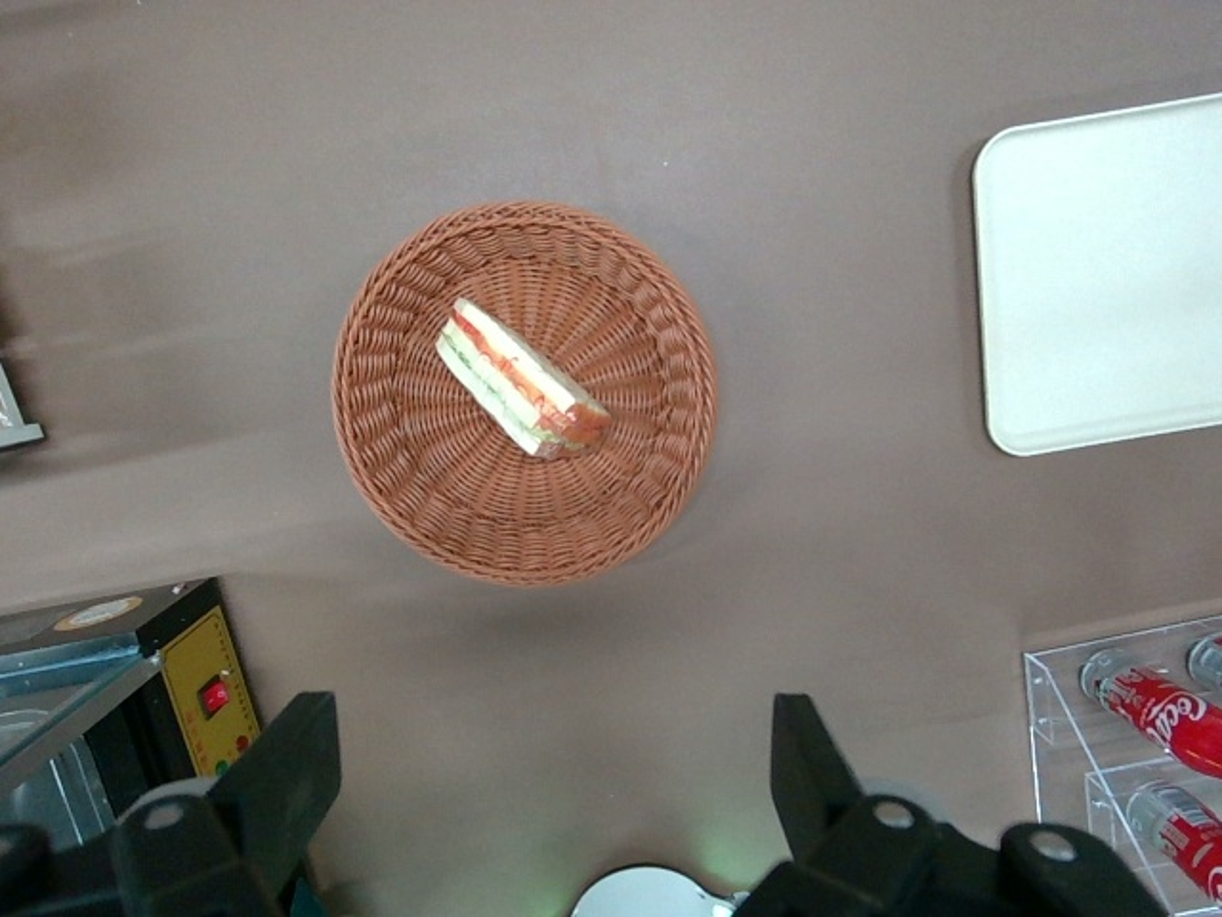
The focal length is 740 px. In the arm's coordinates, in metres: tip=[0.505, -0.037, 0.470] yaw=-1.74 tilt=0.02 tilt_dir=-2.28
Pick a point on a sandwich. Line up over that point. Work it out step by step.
Sandwich: pixel (520, 377)
Where the gripper would land: (591, 434)
Gap right in the picture ≈ -0.047 m
Gap up in the picture ≈ 0.054 m
Picture right, in the arm's axes = (cos(yaw), sin(yaw)) = (cos(-1.74), sin(-1.74)) = (-0.168, -0.986)
Picture up, in the arm's axes = (-sin(yaw), cos(yaw)) = (0.986, -0.168)
Move = gap right × picture right + gap up × picture up = -0.047 × (-0.168, -0.986) + 0.054 × (0.986, -0.168) = (0.061, 0.037) m
New position = tip + move = (0.505, -0.037) + (0.061, 0.037) = (0.566, 0.000) m
Length of the move = √(0.061² + 0.037²) = 0.071 m
Lined up before the move (within 0.02 m)? 0.071 ≥ 0.02, so no
